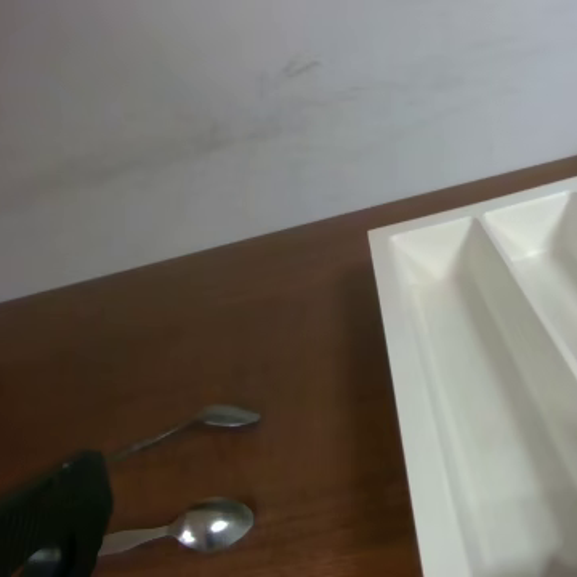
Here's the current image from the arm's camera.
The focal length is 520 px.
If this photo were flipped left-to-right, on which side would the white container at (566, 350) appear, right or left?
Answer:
Left
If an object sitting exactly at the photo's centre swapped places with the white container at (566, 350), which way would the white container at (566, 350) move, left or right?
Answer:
Left
